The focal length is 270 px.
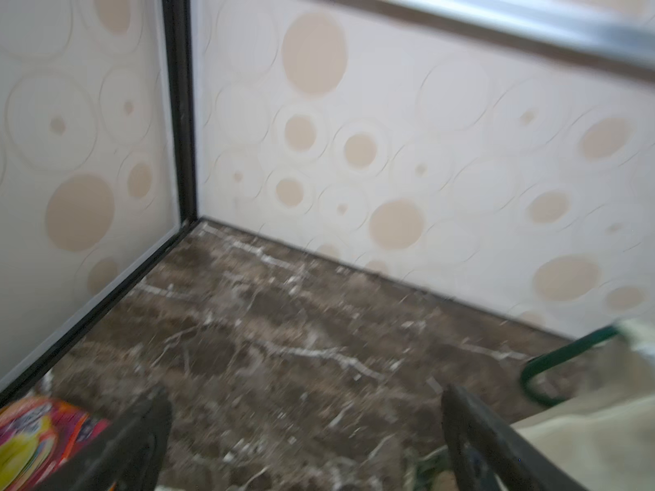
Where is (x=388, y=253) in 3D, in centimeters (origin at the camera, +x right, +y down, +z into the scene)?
(12.8, 1.6, 59.7)

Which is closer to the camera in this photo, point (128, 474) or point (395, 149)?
point (128, 474)

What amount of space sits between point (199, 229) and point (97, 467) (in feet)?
1.773

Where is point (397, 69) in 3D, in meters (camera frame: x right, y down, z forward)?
(0.104, -0.250, 0.426)

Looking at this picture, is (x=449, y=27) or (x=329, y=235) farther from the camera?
(x=329, y=235)

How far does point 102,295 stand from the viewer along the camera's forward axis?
42.4 centimetres

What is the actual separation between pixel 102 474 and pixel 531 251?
2.152ft

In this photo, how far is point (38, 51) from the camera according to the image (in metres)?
0.254

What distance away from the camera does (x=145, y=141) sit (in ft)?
1.420

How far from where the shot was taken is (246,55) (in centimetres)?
44.0

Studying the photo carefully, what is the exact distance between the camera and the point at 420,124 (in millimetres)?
463

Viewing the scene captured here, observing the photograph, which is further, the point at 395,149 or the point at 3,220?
the point at 395,149

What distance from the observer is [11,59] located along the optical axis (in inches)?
9.25

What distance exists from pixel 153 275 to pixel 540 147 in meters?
0.648

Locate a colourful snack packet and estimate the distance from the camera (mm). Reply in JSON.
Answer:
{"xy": [15, 446], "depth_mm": 218}

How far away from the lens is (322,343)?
1.391 feet

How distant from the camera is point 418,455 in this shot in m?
0.342

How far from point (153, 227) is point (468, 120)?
1.923ft
